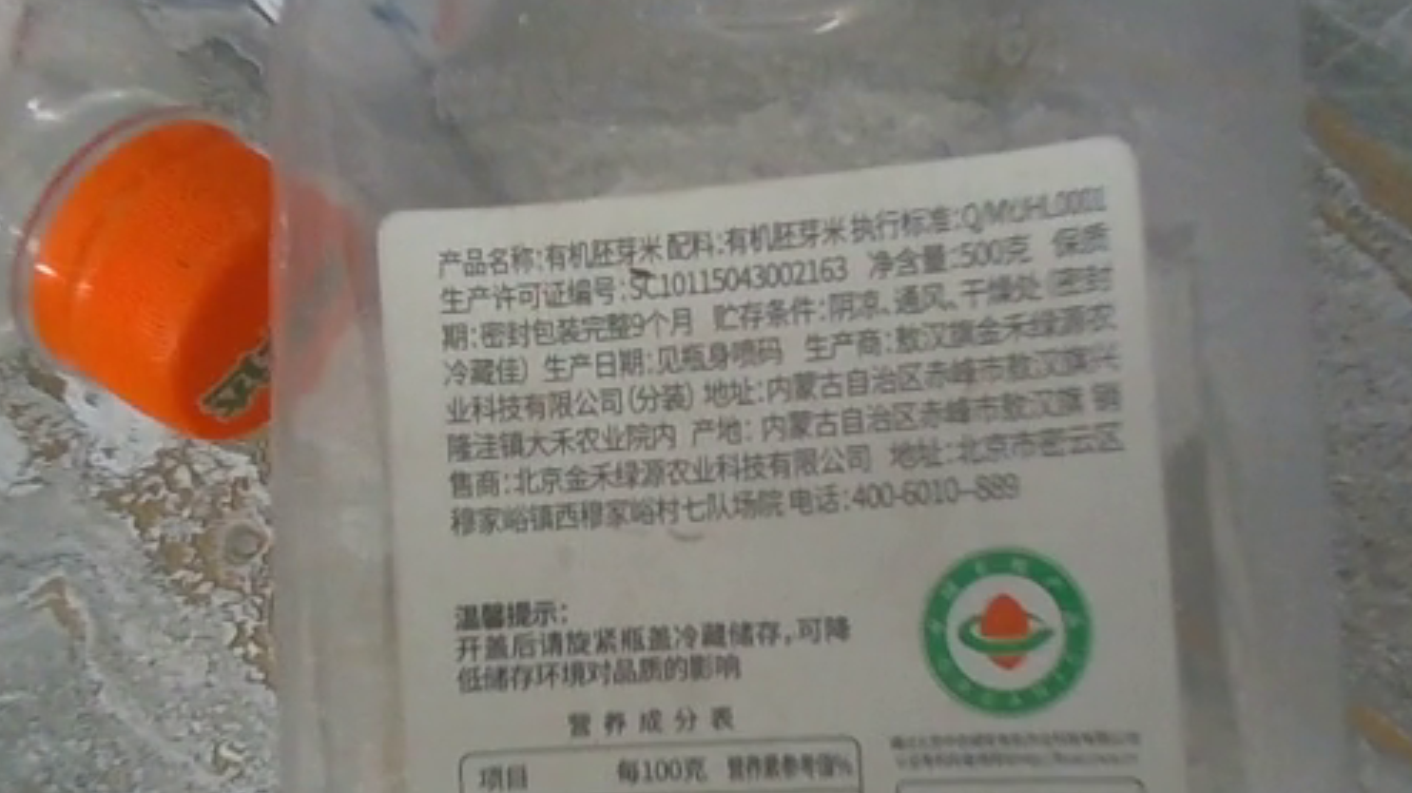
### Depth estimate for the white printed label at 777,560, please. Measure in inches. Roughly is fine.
3 in.

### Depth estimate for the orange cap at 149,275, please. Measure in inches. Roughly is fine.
4 in.

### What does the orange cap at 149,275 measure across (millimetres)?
25 mm.

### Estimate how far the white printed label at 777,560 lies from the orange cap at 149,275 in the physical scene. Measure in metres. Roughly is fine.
0.07 m.

